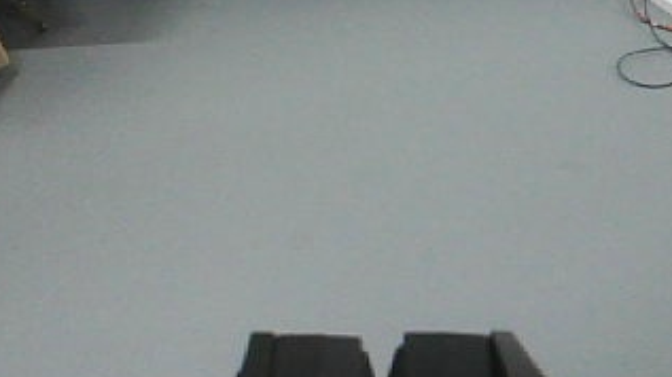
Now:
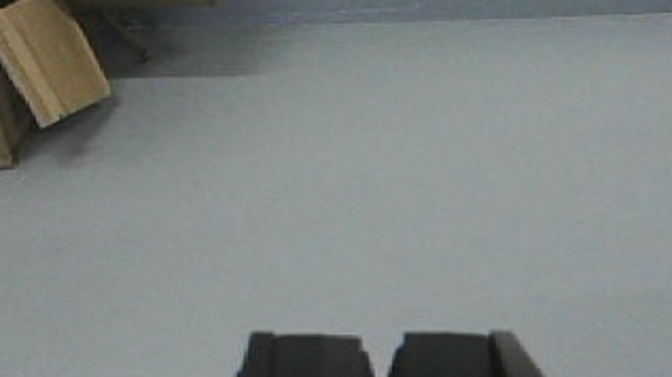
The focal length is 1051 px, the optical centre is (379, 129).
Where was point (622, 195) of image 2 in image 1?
[494, 127]
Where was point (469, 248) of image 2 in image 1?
[357, 180]
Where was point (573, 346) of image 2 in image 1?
[451, 255]
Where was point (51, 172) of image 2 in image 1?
out of view
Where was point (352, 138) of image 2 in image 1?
[246, 92]
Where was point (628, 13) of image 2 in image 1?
out of view
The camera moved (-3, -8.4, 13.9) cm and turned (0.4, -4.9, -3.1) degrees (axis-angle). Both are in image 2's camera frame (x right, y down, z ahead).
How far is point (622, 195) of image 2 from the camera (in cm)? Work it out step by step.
Match in image 1: (494, 127)
Lens distortion: small
Corrected for the turn = (494, 127) rotated by (-0.4, 4.9, 3.1) degrees = (586, 143)
Disparity in y = 143 − 195 = -52 px
Pixels from centre = 143 − 129 = 14 px
Depth = (focal length × move down − pixels from centre × move ahead) ÷ disparity = (1051 × (-8.4) − 14 × 13.9) ÷ (-52) = (-8828.4 − 194.6) ÷ (-52) = -9023 ÷ (-52) = 173.5 cm
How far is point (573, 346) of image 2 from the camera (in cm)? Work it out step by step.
Match in image 1: (451, 255)
Lens distortion: small
Corrected for the turn = (451, 255) rotated by (-0.4, 4.9, 3.1) degrees = (535, 270)
Disparity in y = 270 − 346 = -76 px
Pixels from centre = 270 − 129 = 141 px
Depth = (focal length × move down − pixels from centre × move ahead) ÷ disparity = (1051 × (-8.4) − 141 × 13.9) ÷ (-76) = (-8828.4 − 1959.9) ÷ (-76) = -10788.3 ÷ (-76) = 142.0 cm
